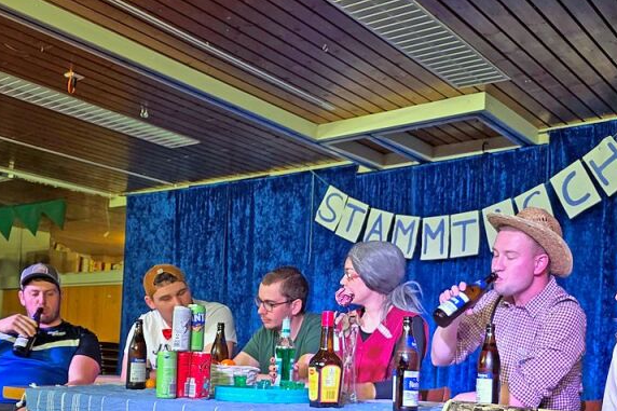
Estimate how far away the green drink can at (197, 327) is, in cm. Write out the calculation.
Opposite edges: (198, 303), (197, 351)
Actual span ≈ 15.2 cm
Span in the image = sqrt((198 - 197)^2 + (351 - 303)^2) = 48 px
Focal length ≈ 740 px
Depth = focal length * actual span / span in the image = 740 * 15.2 / 48 = 234.3 cm
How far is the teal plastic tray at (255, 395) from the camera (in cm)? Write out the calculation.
Opposite edges: (213, 394), (307, 395)
Actual span ≈ 27.2 cm
Span in the image = sqrt((307 - 213)^2 + (395 - 394)^2) = 94 px
Depth = focal length * actual span / span in the image = 740 * 27.2 / 94 = 214.1 cm
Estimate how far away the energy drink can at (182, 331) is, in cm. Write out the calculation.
Opposite edges: (182, 305), (180, 351)
Actual span ≈ 14.3 cm
Span in the image = sqrt((182 - 180)^2 + (351 - 305)^2) = 46 px
Depth = focal length * actual span / span in the image = 740 * 14.3 / 46 = 230.0 cm
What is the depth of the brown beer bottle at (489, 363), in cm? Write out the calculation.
Opposite edges: (489, 322), (489, 403)
Actual span ≈ 21.0 cm
Span in the image = 403 - 322 = 81 px
Depth = focal length * actual span / span in the image = 740 * 21.0 / 81 = 191.9 cm
